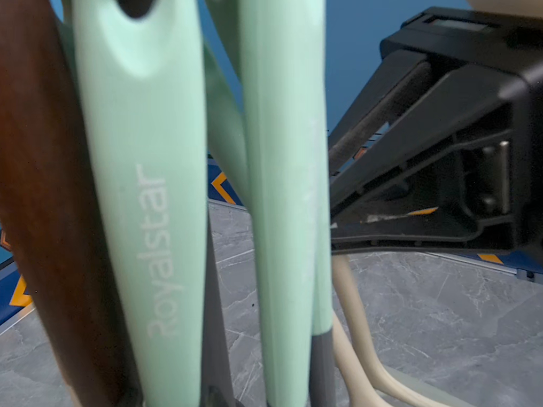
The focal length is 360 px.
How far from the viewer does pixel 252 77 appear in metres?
0.065

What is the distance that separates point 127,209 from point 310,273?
0.143ft

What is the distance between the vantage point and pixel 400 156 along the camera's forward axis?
0.134m

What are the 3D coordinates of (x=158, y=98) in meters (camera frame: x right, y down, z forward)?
(-0.018, -0.016, 0.055)

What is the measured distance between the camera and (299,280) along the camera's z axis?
0.083m

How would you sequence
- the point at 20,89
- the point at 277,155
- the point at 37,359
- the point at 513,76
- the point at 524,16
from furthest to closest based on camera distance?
1. the point at 37,359
2. the point at 524,16
3. the point at 513,76
4. the point at 277,155
5. the point at 20,89

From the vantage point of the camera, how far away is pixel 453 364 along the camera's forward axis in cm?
48.2

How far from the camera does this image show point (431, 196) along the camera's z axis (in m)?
0.160

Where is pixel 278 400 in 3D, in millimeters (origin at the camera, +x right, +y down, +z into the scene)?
(1, 46, 92)

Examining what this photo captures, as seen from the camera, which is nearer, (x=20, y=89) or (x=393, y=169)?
(x=20, y=89)

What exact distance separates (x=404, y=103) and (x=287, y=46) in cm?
10.2

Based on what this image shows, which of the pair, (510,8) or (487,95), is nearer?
(487,95)

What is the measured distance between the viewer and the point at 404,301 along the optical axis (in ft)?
1.851

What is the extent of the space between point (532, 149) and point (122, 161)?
0.423ft

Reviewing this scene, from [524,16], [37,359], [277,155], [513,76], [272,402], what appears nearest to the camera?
[277,155]

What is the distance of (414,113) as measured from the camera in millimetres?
137

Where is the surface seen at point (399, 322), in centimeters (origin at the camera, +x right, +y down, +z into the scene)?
(15.7, 14.7, 53.2)

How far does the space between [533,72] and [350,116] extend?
0.053 m

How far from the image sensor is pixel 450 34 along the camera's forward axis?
0.154 meters

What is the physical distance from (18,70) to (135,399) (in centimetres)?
6.8

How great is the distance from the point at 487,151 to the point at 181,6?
115mm

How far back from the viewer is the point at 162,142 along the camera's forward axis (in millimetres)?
58

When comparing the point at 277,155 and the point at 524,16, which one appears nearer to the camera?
the point at 277,155
